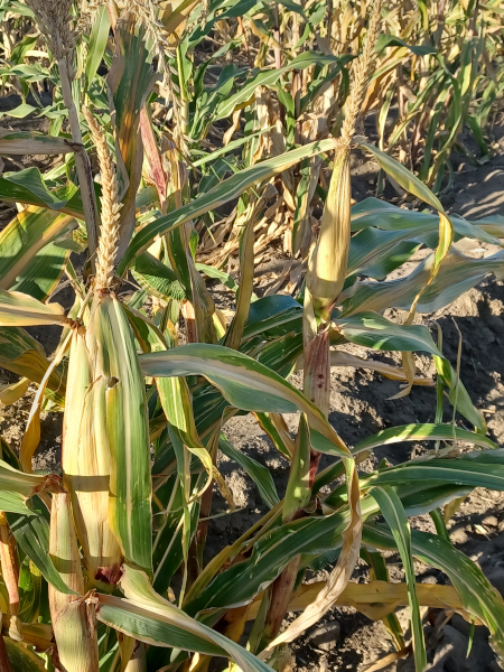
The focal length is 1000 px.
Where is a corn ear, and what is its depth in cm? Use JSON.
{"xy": [122, 427], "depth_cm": 82.3}
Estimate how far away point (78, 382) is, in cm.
82.0
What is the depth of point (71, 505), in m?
0.844
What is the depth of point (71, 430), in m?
0.828
